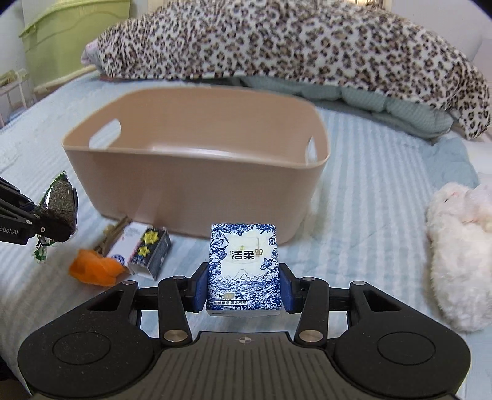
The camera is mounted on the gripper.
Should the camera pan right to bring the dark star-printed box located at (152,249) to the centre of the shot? no
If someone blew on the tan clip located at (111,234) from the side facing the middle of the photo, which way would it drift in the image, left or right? left
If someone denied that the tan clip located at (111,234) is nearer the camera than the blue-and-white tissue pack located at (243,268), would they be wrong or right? right
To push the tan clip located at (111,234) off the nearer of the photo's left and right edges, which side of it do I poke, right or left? right
